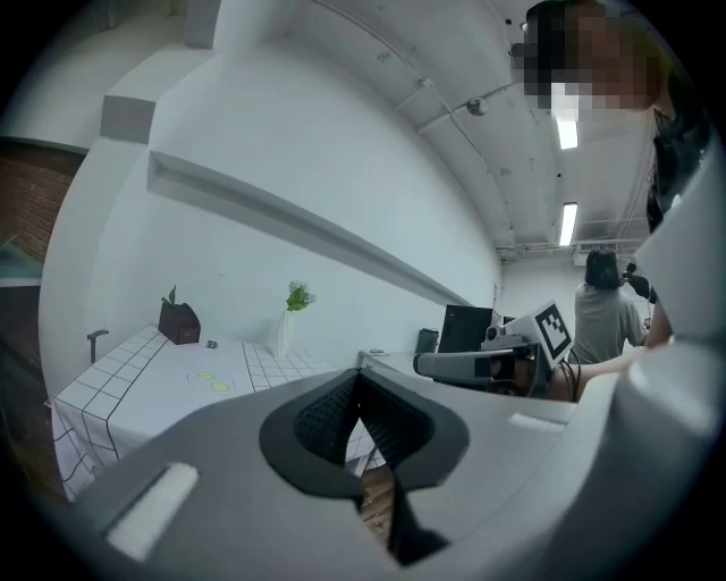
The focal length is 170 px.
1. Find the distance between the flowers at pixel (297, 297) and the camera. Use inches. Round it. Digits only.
28
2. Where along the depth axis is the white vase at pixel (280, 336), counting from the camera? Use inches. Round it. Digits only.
27
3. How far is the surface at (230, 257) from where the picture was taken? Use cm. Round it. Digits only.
74
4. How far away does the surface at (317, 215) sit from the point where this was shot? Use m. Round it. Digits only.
0.86
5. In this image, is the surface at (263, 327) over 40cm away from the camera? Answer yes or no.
Yes.
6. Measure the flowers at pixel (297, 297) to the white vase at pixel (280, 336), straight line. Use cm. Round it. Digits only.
18
